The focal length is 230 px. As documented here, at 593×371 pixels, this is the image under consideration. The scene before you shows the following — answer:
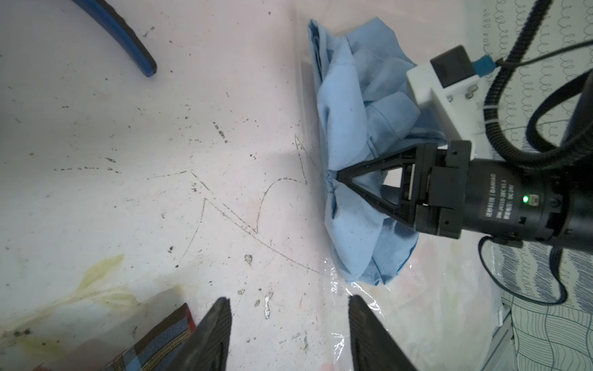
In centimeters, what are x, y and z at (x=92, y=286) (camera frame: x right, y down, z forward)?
(-13.6, 6.3, 15.0)

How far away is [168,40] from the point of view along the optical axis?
0.17 meters

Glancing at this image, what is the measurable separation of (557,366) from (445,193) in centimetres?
69.1

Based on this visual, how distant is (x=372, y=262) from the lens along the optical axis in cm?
25.5

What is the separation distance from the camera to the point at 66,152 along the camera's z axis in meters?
0.14

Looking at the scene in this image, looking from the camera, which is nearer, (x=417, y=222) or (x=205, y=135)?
(x=417, y=222)

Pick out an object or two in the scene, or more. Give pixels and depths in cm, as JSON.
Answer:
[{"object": "blue shirt", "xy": [349, 98], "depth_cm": 19.4}]

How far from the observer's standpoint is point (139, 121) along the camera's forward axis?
0.16 m

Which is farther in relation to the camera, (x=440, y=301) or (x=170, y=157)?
(x=440, y=301)

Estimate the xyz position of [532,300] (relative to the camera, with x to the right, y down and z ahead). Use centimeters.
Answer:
(51.4, 23.3, 51.7)

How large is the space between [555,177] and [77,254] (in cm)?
31.8

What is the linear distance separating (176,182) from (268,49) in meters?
0.14

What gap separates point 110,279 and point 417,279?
0.38 meters

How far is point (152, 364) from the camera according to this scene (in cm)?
14.4

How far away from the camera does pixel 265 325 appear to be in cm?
21.9

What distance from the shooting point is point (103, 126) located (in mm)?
153

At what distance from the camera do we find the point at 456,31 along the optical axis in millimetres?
437

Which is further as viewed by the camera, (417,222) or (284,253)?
(284,253)
